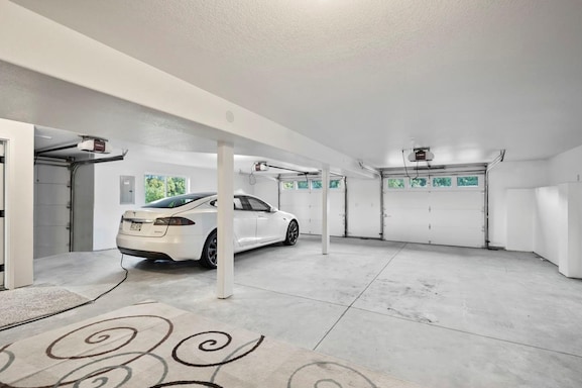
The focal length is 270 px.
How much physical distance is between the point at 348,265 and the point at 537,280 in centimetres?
297

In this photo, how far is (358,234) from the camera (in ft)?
30.5

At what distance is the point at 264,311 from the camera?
3.03 m

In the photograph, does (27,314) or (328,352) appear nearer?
(328,352)

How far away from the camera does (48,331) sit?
8.27 feet

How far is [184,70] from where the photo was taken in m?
2.24

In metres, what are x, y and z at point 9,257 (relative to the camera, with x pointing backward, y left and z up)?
(-3.73, 3.88, -0.87)

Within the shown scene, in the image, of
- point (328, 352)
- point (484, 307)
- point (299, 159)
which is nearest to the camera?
point (328, 352)

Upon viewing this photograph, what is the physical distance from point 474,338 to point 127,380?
9.41 feet

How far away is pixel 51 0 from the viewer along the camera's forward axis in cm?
148

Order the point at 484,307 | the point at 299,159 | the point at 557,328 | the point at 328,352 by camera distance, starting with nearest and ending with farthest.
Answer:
1. the point at 328,352
2. the point at 557,328
3. the point at 484,307
4. the point at 299,159

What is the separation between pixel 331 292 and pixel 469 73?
2.87 m

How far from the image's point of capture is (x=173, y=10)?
1.53 m

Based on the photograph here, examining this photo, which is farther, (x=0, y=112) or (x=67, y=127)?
(x=67, y=127)

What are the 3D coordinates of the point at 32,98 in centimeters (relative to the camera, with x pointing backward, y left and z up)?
(-197, 185, 68)

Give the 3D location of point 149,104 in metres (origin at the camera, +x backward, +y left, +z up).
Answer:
(-2.16, 1.11, 0.70)

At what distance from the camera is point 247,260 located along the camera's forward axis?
560 cm

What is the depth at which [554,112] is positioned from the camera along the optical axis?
3.19 m

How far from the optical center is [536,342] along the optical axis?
2419mm

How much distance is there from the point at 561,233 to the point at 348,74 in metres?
5.20

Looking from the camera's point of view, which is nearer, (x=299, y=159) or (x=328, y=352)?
(x=328, y=352)

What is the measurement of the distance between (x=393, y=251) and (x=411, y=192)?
8.32 feet

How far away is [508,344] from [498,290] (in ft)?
5.81
